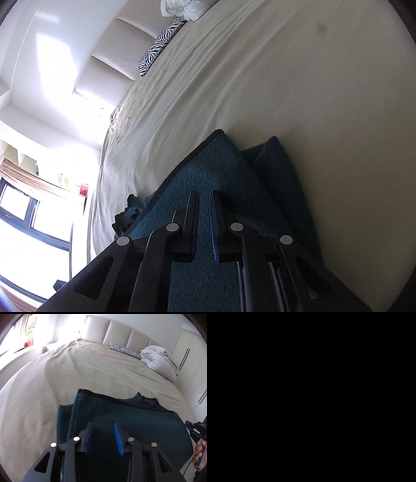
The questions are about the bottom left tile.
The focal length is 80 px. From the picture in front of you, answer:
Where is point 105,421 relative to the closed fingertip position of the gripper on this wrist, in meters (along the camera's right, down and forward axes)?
(0.004, -0.001, 0.008)

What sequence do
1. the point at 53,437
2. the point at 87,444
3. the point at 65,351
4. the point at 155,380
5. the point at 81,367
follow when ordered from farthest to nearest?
the point at 155,380, the point at 65,351, the point at 81,367, the point at 53,437, the point at 87,444

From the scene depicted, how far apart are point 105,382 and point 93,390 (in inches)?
2.66

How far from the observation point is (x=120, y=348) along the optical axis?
1074mm

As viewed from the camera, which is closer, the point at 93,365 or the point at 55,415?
the point at 55,415

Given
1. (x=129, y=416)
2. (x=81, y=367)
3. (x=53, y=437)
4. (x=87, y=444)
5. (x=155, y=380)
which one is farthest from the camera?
(x=155, y=380)

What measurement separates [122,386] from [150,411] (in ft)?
0.419

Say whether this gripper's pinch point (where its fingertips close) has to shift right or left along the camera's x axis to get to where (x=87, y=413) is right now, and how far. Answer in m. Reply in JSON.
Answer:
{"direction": "left", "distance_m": 0.028}

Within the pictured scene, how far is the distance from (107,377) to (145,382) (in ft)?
0.837

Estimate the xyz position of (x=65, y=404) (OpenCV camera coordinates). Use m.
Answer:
(-0.078, 0.003, 0.151)

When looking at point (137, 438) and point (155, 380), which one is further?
point (155, 380)

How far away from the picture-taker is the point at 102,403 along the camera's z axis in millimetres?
164

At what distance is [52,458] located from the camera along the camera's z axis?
1.67 inches

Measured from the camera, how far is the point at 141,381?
383mm

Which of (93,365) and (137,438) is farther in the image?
(93,365)

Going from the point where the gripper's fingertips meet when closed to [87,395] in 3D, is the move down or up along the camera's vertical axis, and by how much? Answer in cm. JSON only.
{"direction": "up", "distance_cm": 5.1}

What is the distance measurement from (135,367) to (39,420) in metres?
0.719

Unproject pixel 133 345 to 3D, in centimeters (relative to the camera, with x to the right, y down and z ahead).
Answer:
(60.5, -113.8, 118.4)

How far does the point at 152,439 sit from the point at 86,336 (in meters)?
1.700

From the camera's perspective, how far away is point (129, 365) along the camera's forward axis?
1.865 feet

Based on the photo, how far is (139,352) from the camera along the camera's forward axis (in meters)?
1.256

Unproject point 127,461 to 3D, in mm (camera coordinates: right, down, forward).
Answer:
(37, 90, 94)

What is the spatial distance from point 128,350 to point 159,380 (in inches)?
33.99

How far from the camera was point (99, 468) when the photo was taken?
0.081 metres

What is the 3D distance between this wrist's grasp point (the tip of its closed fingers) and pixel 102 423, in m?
0.004

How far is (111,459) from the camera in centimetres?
9.4

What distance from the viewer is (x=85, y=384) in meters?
0.218
